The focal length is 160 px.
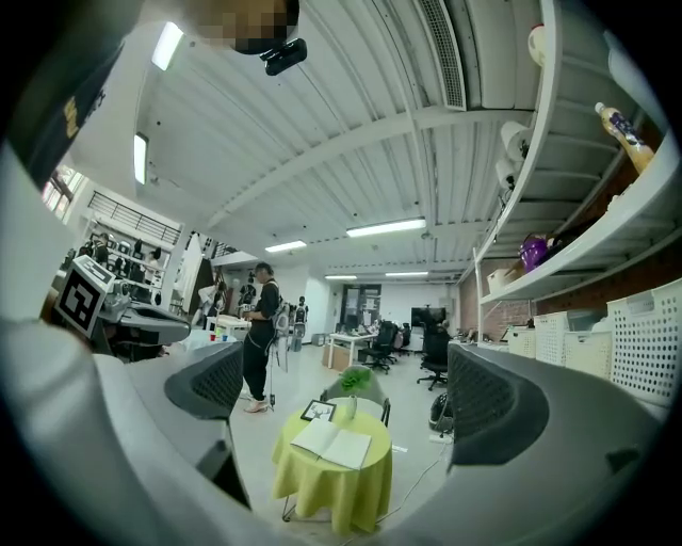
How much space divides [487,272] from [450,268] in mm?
1734

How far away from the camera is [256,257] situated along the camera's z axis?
209.29 inches

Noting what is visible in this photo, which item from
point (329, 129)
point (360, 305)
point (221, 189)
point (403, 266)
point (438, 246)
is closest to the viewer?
point (329, 129)

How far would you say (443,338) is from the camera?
277.4cm

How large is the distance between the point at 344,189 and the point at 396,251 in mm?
2443

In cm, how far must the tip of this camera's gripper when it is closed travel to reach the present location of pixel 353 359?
442.0

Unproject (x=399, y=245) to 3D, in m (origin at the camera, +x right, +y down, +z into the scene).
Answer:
(1.417, -0.550, 3.734)

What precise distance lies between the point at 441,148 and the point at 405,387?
360.4 centimetres

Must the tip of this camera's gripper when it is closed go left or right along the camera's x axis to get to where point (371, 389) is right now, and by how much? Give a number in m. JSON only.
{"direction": "right", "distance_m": 0.262}

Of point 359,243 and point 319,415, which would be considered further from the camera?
point 359,243

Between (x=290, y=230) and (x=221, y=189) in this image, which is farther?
(x=290, y=230)

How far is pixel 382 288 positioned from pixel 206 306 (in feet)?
17.48

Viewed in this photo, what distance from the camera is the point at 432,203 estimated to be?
85.00 inches

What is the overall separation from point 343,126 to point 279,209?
1910 mm

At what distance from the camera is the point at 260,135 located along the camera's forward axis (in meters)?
1.38

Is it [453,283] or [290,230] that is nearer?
[290,230]

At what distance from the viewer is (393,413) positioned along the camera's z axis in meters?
1.59

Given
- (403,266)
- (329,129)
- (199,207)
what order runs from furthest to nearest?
(403,266) → (199,207) → (329,129)

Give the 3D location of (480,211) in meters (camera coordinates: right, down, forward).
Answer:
(2.270, -0.925, 2.038)

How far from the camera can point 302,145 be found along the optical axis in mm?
1524

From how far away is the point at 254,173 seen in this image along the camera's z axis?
1.93m

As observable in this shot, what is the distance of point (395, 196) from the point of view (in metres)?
2.16

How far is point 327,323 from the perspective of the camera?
5.88 m

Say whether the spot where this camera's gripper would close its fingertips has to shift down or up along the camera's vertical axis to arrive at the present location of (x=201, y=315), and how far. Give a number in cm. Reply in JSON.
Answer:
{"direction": "down", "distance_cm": 91.9}

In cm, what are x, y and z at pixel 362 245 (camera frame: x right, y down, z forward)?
(55.7, -57.0, 397.2)

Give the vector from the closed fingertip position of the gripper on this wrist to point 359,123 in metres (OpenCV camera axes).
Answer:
(0.191, -1.467, 1.129)

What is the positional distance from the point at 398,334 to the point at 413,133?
4073 millimetres
